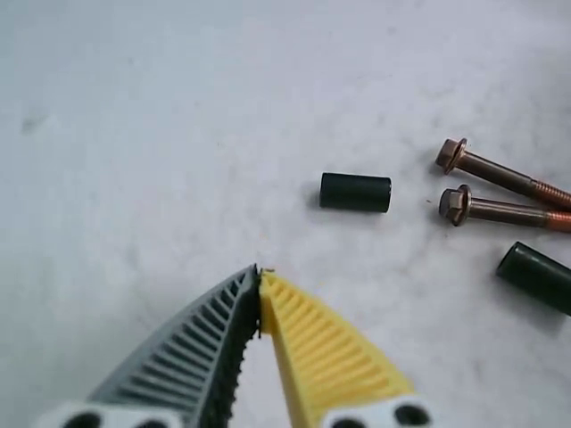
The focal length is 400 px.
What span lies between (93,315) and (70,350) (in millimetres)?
16

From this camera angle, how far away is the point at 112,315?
17.5 centimetres

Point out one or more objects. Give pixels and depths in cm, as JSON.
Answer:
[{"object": "bolts", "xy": [507, 211], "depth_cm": 18.3}]

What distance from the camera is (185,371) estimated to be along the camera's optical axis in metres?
0.084

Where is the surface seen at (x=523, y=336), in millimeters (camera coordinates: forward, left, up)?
(166, -100, -52)

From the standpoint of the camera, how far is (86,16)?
0.267m

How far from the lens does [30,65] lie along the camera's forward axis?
9.79 inches

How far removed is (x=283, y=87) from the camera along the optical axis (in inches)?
9.24

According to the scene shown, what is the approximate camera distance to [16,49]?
0.840 feet

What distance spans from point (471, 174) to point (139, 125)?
0.176 m

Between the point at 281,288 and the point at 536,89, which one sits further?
the point at 536,89

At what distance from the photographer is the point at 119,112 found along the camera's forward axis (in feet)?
0.751

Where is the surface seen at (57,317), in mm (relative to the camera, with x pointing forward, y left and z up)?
(176, 95, -47)

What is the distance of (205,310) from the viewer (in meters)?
0.106

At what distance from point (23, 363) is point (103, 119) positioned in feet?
0.421

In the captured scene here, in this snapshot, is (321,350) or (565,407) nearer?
(321,350)

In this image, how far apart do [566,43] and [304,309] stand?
0.822ft

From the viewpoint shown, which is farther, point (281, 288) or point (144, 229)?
point (144, 229)
